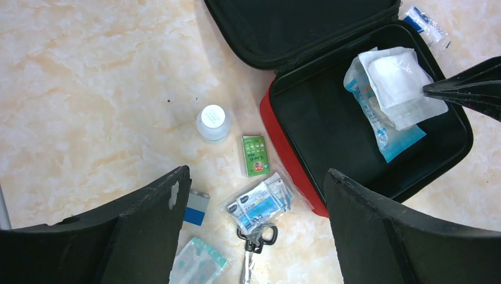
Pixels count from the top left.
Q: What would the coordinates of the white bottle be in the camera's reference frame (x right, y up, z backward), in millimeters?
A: -50, 26, -305
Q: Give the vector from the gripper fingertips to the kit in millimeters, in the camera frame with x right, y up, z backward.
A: 63, 159, -194
